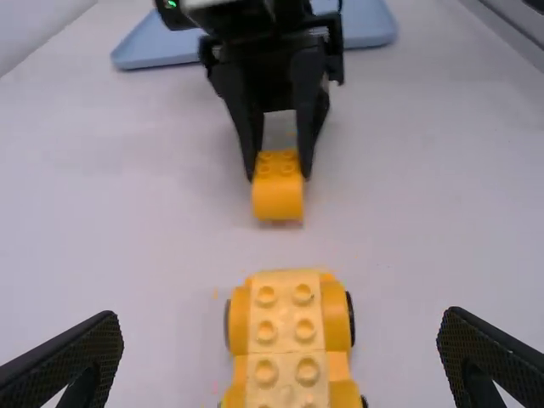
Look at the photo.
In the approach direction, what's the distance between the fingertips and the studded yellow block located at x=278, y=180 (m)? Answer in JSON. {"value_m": 0.131}
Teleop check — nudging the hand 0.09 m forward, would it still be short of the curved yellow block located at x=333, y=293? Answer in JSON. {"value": false}
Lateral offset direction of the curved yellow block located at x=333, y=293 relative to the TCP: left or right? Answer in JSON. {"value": "right"}
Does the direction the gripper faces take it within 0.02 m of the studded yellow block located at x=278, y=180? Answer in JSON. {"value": true}
